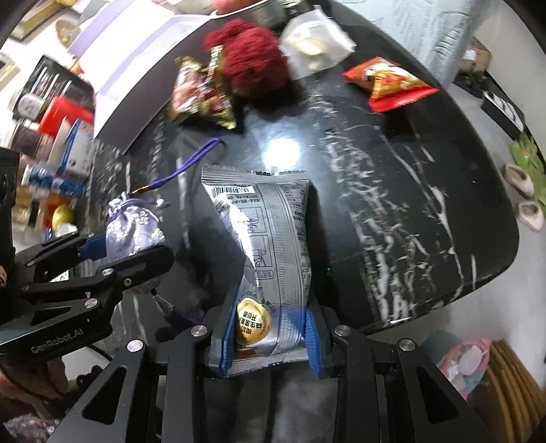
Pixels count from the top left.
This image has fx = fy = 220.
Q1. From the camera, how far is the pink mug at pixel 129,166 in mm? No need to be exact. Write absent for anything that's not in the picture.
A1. absent

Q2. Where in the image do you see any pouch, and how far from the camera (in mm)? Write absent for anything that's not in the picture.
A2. 133,227, 113mm

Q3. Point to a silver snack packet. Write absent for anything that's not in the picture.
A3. 268,245

